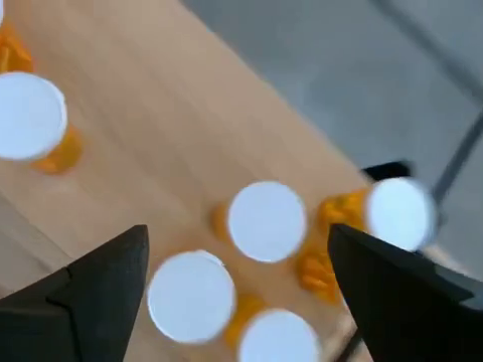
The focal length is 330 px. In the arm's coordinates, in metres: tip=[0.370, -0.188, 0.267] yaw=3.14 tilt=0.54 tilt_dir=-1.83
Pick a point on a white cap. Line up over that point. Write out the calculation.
White cap: pixel (191, 290)
Spot straight below the gripper: (201, 235)
Error right in the picture ≈ -0.012 m
Error up in the picture ≈ -0.027 m
Picture right, in the arm's axes = (cos(yaw), sin(yaw)) = (cos(3.14), sin(3.14)) = (-1.000, 0.002)
Picture up, in the arm's axes = (-sin(yaw), cos(yaw)) = (-0.002, -1.000)
Move = error right × picture right + error up × picture up = -0.012 × (-1.000, 0.002) + (-0.027) × (-0.002, -1.000) = (0.012, 0.027) m
Goal = tip + move = (0.370, -0.188) + (0.012, 0.027) = (0.382, -0.161) m
Distance to move = √(0.012² + 0.027²) = 0.030 m
Lined up already (within 0.02 m)? 0.030 ≥ 0.02, so no
